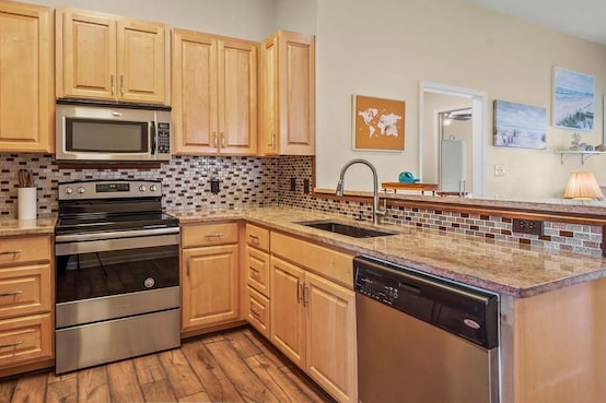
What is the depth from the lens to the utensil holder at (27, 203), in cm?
249.2
